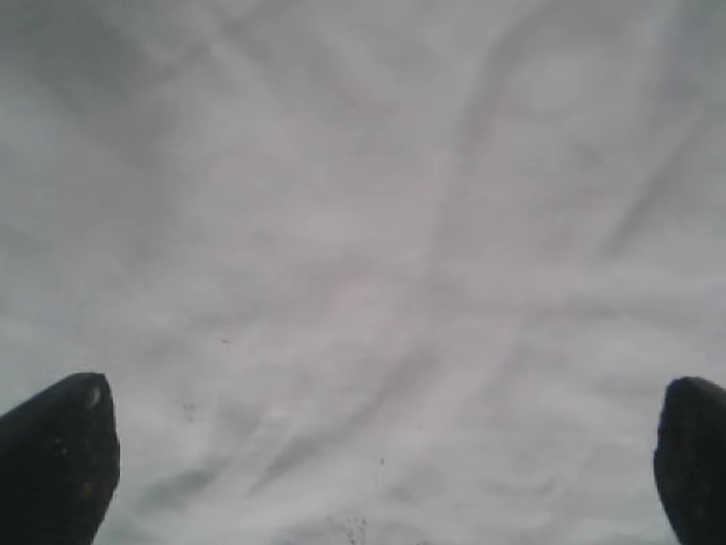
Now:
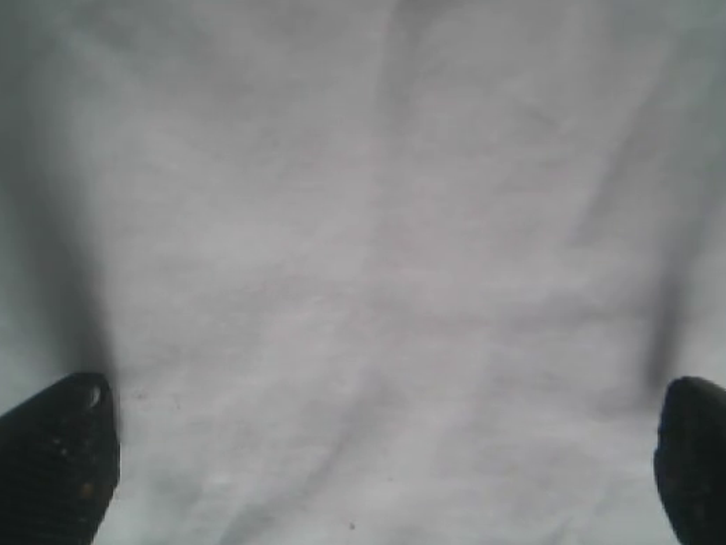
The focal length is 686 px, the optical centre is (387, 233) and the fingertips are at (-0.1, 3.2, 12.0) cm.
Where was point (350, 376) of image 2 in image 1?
[396, 342]
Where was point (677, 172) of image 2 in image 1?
[696, 205]
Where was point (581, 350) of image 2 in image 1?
[596, 339]
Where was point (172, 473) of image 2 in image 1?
[240, 404]
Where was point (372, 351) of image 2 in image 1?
[417, 323]
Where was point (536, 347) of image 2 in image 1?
[557, 333]
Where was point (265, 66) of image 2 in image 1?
[368, 87]
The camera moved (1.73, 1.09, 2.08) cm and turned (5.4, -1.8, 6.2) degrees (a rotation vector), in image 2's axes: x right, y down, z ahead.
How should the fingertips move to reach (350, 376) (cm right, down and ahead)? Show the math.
Same point in image 1: (396, 342)
Lens distortion: small
Corrected for the turn = (396, 342) rotated by (-5.4, 1.8, -6.2) degrees = (433, 407)
Disparity in x = 433 − 350 = 83 px
Pixels from centre = 433 − 387 = 46 px
Depth = (focal length × move right − pixels from centre × move ahead) / disparity = (686 × 1.73 − 46 × 2.08) / 83 = (1186.78 − 95.68) / 83 = 1091.1 / 83 = 13.1 cm
Right of the camera = (x − centre x) × depth / focal length = (350 − 387) × 13.1 / 686 = -0.7 cm
Down from the camera = (y − centre y) × depth / focal length = (376 − 233) × 13.1 / 686 = 2.7 cm
Offset = (right, down, depth) − fingertips = (-0.7, 2.7, 13.1) − (-0.1, 3.2, 12.0) = (-0.6, -0.5, 1.1) cm
Would closing now pinch that exact spot? maybe
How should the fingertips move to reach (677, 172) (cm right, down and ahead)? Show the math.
Same point in image 1: (696, 205)
Lens distortion: small
Corrected for the turn = (696, 205) rotated by (-5.4, 1.8, -6.2) degrees = (720, 235)
Disparity in y = 235 − 172 = 63 px
Pixels from centre = 235 − 233 = 2 px
Depth = (focal length × move down − pixels from centre × move ahead) / disparity = (686 × 1.09 − 2 × 2.08) / 63 = (747.74 − 4.16) / 63 = 743.58 / 63 = 11.8 cm
Right of the camera = (x − centre x) × depth / focal length = (677 − 387) × 11.8 / 686 = 5.0 cm
Down from the camera = (y − centre y) × depth / focal length = (172 − 233) × 11.8 / 686 = -1.0 cm
Offset = (right, down, depth) − fingertips = (5.0, -1.0, 11.8) − (-0.1, 3.2, 12.0) = (5.1, -4.2, -0.2) cm
Would closing now pinch that exact spot? no
